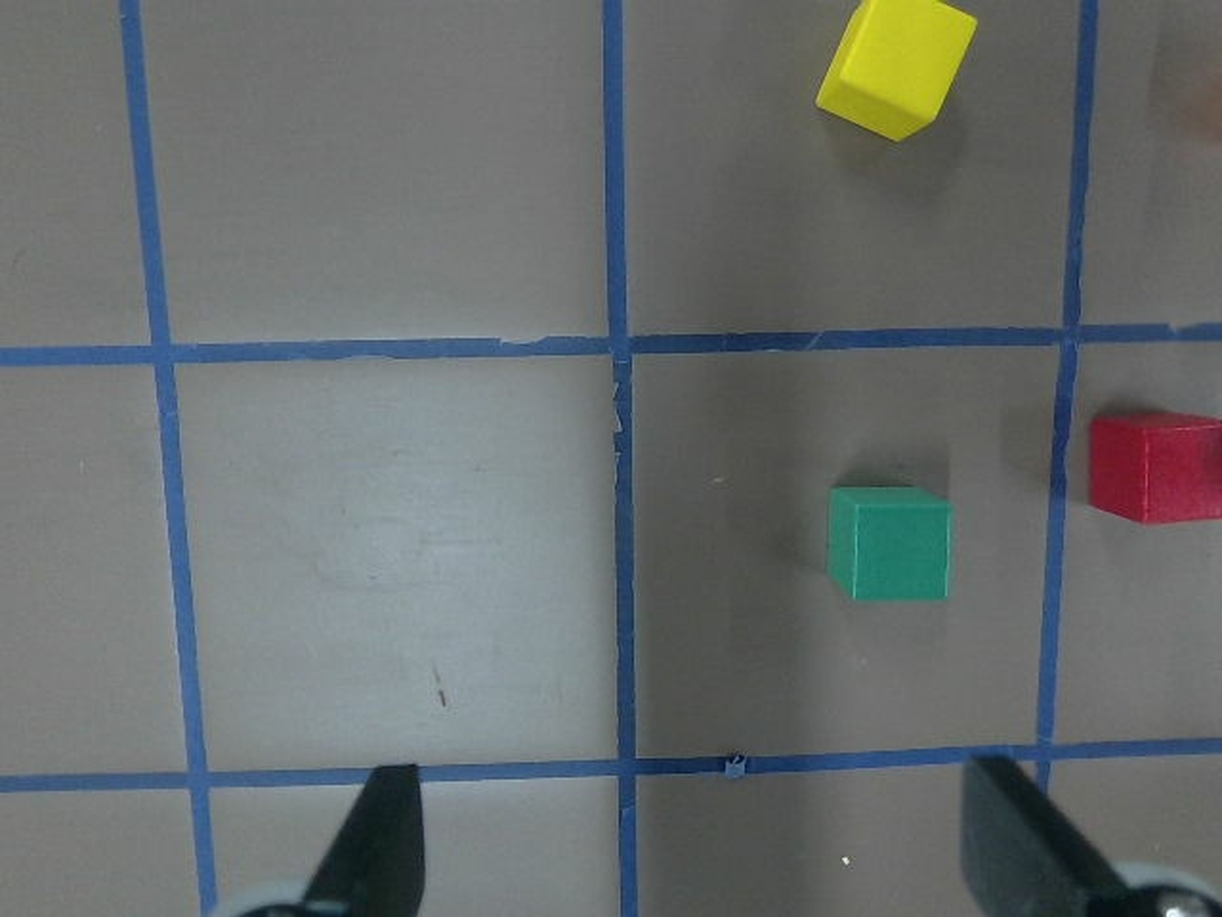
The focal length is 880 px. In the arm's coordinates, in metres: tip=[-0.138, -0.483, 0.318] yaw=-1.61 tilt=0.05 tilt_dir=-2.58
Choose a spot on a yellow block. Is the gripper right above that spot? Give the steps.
Yellow block: pixel (902, 48)
Where the gripper would land: (624, 482)
Gap right in the picture: about 0.126 m
Gap up in the picture: about 0.207 m
Picture right, in the arm's axes = (cos(yaw), sin(yaw)) = (cos(-1.61), sin(-1.61)) = (-0.039, -0.999)
Picture up, in the arm's axes = (-sin(yaw), cos(yaw)) = (0.999, -0.039)
Move = gap right * picture right + gap up * picture up = 0.126 * (-0.039, -0.999) + 0.207 * (0.999, -0.039) = (0.202, -0.134) m
New position = tip + move = (-0.138, -0.483) + (0.202, -0.134) = (0.064, -0.617) m
Distance to move = sqrt(0.202^2 + (-0.134)^2) = 0.242 m
Lined up (within 0.02 m)? 0.242 >= 0.02, so no
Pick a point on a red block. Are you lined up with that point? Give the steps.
Red block: pixel (1156, 463)
Where the gripper would land: (624, 482)
Gap right in the picture: about 0.262 m
Gap up in the picture: about 0.014 m
Picture right, in the arm's axes = (cos(yaw), sin(yaw)) = (cos(-1.61), sin(-1.61)) = (-0.039, -0.999)
Picture up, in the arm's axes = (-sin(yaw), cos(yaw)) = (0.999, -0.039)
Move = gap right * picture right + gap up * picture up = 0.262 * (-0.039, -0.999) + 0.014 * (0.999, -0.039) = (0.004, -0.262) m
New position = tip + move = (-0.138, -0.483) + (0.004, -0.262) = (-0.134, -0.745) m
Distance to move = sqrt(0.004^2 + (-0.262)^2) = 0.262 m
Lined up (within 0.02 m)? 0.262 >= 0.02, so no
